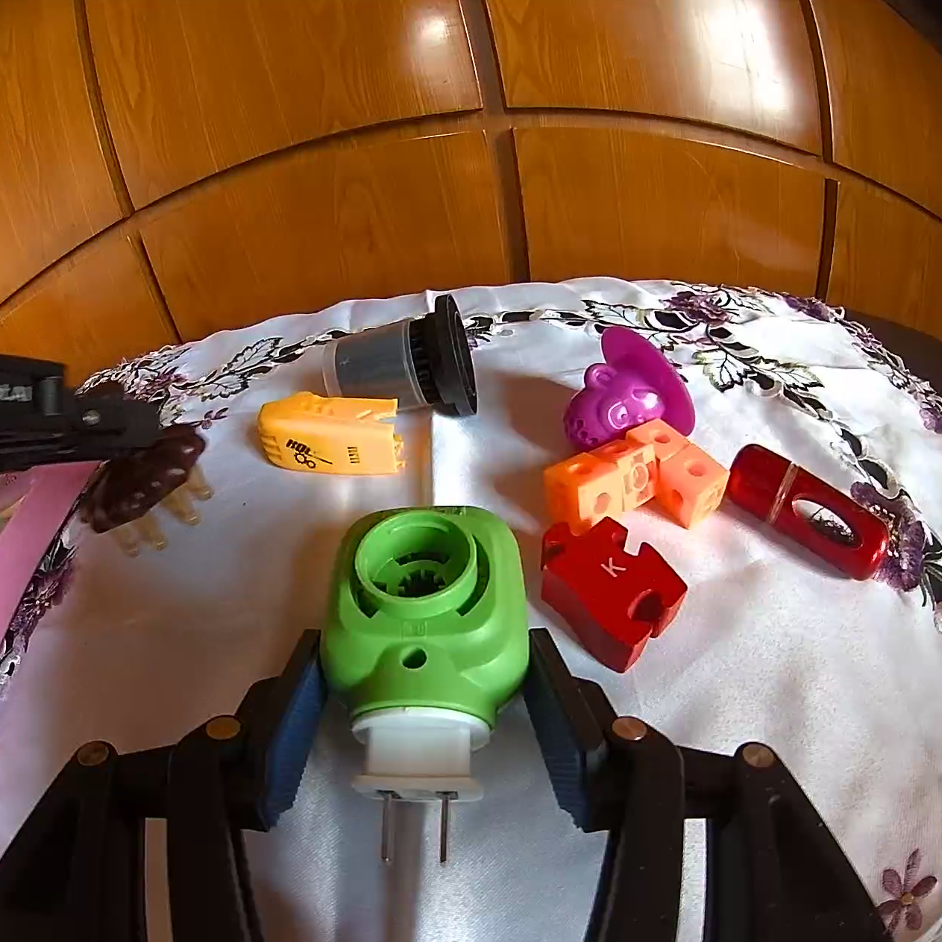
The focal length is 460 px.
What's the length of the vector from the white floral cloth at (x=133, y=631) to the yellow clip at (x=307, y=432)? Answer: Roughly 0.106 m.
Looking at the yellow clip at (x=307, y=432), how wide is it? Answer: The yellow clip at (x=307, y=432): about 0.033 m.
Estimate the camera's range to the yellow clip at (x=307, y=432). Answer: It's 0.183 m away.
